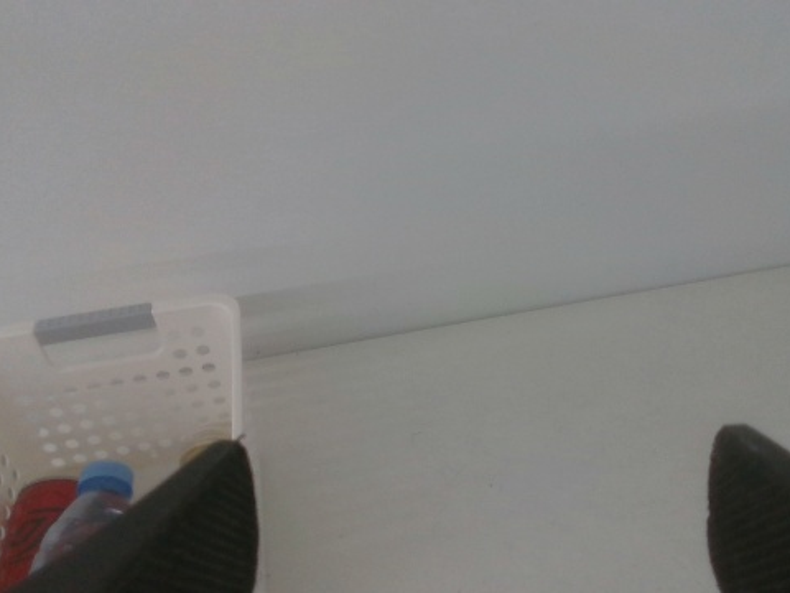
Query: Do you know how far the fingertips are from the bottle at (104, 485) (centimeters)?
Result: 41.8 cm
